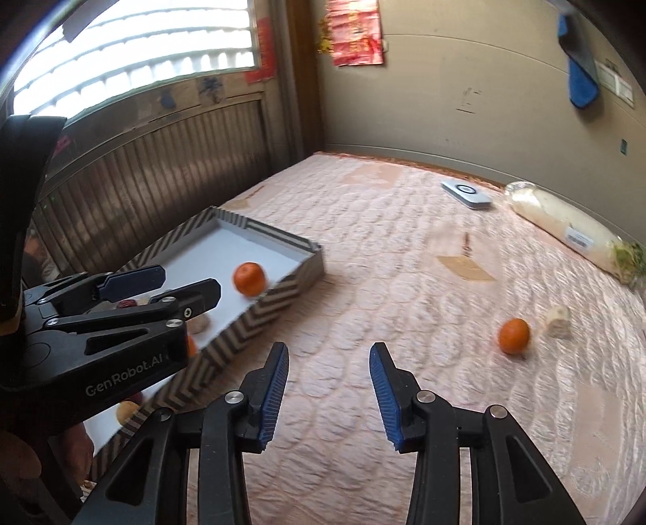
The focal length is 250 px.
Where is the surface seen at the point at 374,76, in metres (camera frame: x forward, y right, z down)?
(0.537, 0.150, -0.634)

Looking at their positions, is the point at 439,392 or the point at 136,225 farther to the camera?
the point at 136,225

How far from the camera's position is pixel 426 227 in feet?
1.052

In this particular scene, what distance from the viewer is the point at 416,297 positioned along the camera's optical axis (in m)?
0.233

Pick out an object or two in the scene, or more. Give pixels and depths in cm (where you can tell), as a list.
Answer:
- tray (282, 294): 21.6 cm
- bagged white radish (573, 230)
- dark ribbed panel (161, 186): 40.5 cm
- blue cloth (581, 85)
- pale chunk (559, 321)

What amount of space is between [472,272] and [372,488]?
0.792ft

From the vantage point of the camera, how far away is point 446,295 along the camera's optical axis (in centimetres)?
23.1

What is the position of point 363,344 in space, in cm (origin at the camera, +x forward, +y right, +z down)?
(20.1, 3.2, 4.8)

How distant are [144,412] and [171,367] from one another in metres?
0.112

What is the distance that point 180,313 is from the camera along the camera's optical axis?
10.6 cm

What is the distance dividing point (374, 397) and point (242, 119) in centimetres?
67.2

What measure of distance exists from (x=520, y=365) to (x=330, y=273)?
8.45 inches

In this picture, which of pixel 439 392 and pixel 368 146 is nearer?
pixel 439 392

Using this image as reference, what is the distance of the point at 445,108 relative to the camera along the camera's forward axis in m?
0.509

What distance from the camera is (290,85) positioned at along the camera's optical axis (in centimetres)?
56.9

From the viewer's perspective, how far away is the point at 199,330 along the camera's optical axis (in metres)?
0.218

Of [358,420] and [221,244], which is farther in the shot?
[221,244]

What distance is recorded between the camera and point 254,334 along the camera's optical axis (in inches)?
8.20
